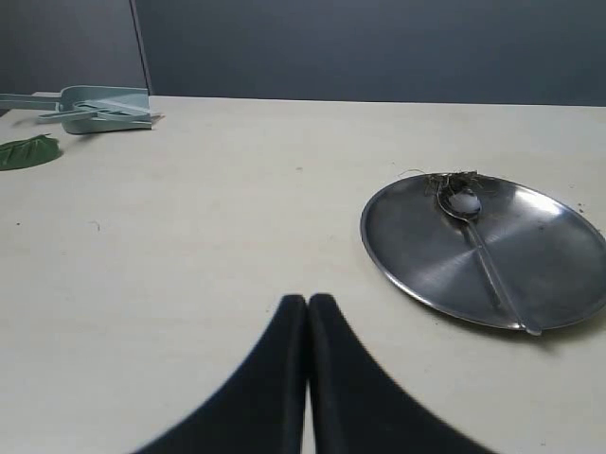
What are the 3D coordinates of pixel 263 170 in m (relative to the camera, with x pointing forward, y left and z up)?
(0.513, 0.042, 0.039)

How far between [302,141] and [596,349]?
14.44 inches

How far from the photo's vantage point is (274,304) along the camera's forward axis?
348 millimetres

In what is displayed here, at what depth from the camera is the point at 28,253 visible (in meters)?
0.395

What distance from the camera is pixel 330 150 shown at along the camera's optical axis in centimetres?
55.2

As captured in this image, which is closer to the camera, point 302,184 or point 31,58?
point 302,184

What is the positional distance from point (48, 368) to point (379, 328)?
8.65 inches

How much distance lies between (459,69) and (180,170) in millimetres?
598

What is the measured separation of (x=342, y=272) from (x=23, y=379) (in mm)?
230

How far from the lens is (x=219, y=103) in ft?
2.192

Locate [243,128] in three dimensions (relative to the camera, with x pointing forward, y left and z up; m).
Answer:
(0.601, 0.074, 0.101)

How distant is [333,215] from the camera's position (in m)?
0.443

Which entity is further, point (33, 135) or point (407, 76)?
point (407, 76)

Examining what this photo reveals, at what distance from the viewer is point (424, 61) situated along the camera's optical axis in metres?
0.867

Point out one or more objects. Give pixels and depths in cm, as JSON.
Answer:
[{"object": "plate", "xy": [417, 246], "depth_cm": 40.0}, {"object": "loose green leaf", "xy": [27, 152], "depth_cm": 52.9}, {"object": "spoon", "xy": [482, 248], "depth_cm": 39.5}]

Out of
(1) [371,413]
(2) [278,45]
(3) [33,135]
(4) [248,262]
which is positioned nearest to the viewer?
(1) [371,413]

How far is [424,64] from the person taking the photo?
2.860ft

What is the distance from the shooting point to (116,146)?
1.828 ft
